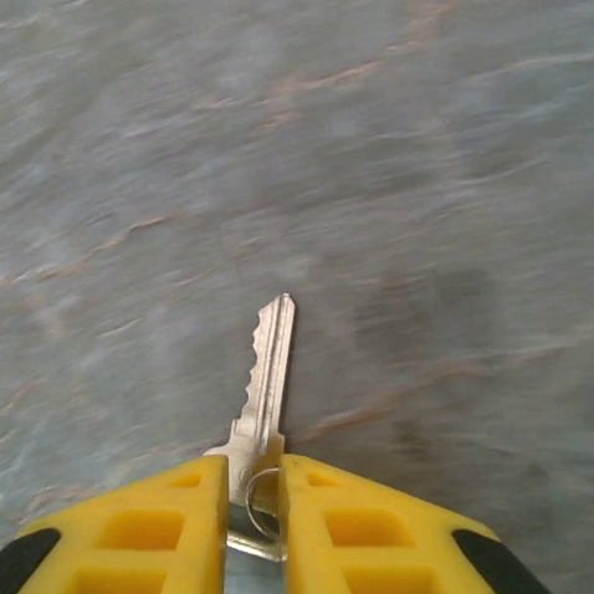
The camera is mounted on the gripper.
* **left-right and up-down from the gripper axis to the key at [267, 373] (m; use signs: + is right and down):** (0.003, -0.013)
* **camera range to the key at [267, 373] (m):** 0.102
